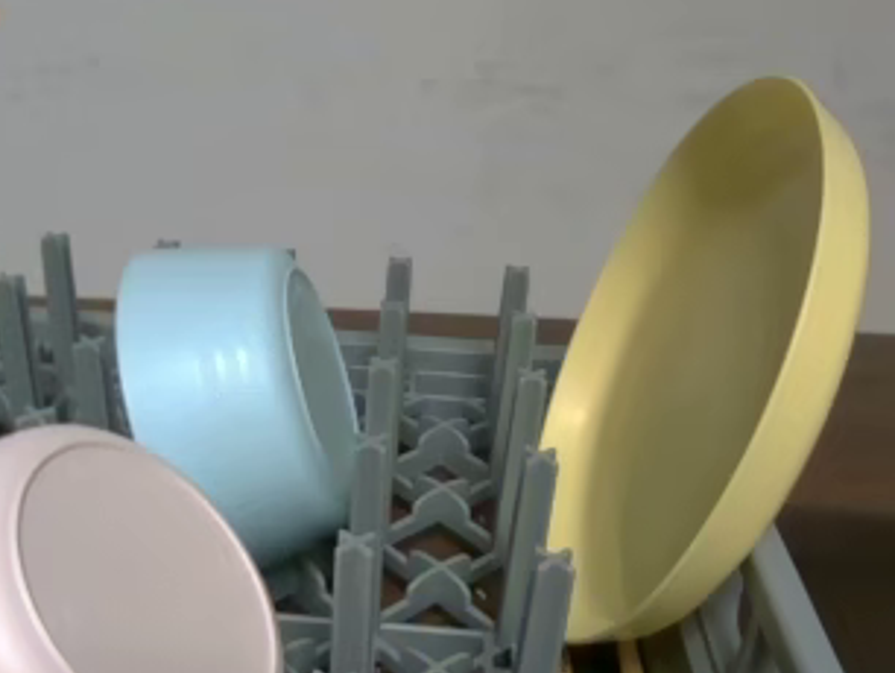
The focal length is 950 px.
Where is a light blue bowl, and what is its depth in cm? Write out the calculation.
Location: (235, 373)
Edge pixels: (201, 251), (278, 560)
Size in the image = sqrt((278 - 201)**2 + (560 - 251)**2) = 318 px
Physical size ~ 10.4 cm
Distance from the camera = focal length * physical size / size in the image = 950 * 10.4 / 318 = 31.1 cm
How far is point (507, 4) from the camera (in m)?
0.530
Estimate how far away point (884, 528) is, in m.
0.417
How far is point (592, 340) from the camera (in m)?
0.376
